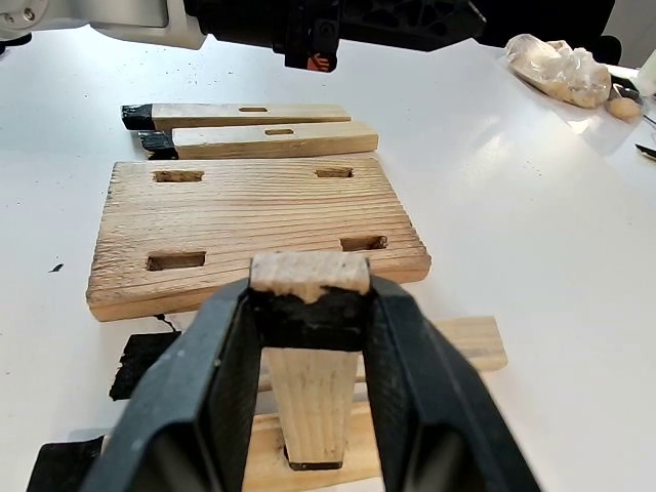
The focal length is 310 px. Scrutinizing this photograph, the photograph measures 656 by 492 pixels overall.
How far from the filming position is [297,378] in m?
0.098

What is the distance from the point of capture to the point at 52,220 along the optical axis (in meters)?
0.223

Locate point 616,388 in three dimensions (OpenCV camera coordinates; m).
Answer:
(0.210, 0.089, 0.219)

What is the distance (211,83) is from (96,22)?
8.58 inches

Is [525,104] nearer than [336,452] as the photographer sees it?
No

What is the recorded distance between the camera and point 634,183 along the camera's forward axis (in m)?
0.395

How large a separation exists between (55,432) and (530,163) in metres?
0.497

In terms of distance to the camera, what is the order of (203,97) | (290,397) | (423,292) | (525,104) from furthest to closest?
(525,104), (203,97), (423,292), (290,397)

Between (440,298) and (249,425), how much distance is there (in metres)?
0.197

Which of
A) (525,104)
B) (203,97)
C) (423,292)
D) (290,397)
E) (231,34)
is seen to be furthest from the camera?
(525,104)

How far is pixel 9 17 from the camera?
164 millimetres

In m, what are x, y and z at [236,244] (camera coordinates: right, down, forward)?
(-0.058, -0.013, 0.212)

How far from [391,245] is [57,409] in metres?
0.223

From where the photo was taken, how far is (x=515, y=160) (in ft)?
1.248

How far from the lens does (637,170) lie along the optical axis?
0.417 meters

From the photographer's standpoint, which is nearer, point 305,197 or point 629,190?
point 305,197

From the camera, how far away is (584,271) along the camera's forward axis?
28.5 cm

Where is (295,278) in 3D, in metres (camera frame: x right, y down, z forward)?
(-0.007, 0.004, 0.079)

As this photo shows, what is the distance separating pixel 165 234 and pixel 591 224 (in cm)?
40.7

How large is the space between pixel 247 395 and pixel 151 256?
152mm

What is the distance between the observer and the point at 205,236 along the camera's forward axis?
21.2cm

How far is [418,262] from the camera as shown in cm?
23.4
